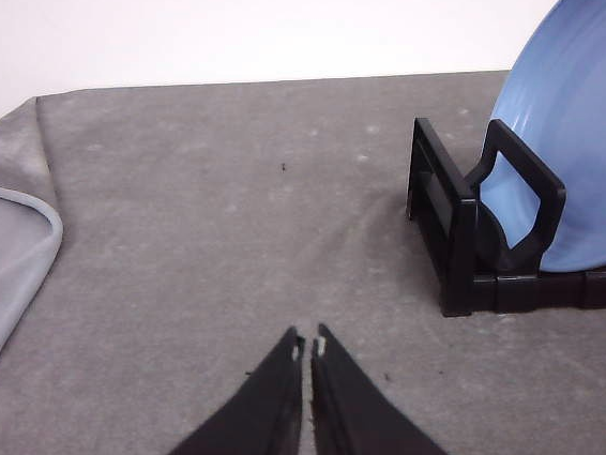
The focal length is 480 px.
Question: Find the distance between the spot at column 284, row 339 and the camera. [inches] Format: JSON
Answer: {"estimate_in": 4.5}

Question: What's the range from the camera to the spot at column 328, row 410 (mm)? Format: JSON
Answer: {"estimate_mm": 87}

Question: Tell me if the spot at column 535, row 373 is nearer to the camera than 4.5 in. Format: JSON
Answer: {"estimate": false}

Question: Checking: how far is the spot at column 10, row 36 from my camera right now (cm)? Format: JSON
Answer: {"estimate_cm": 68.1}

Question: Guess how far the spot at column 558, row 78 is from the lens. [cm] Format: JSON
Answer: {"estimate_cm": 34.6}

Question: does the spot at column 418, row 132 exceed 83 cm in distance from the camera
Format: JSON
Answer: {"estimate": false}

